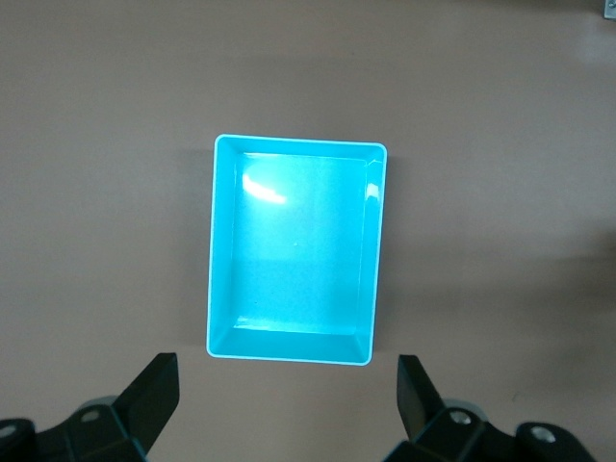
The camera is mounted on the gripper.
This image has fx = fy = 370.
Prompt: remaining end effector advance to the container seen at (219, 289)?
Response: 405 millimetres

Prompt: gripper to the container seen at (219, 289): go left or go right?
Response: Left

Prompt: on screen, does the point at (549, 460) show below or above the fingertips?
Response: Below

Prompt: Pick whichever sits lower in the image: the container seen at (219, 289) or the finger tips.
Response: The finger tips

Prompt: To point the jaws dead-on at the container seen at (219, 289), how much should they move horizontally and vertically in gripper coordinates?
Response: Left: 130 millimetres; down: 57 millimetres

